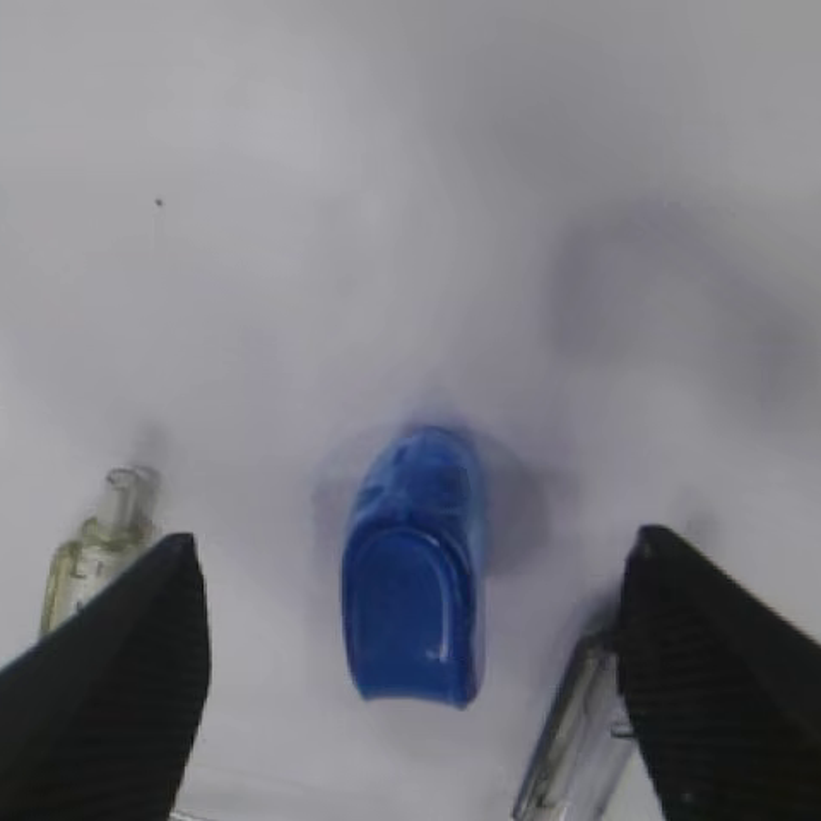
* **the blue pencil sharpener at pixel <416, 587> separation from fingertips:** 0.8 centimetres.
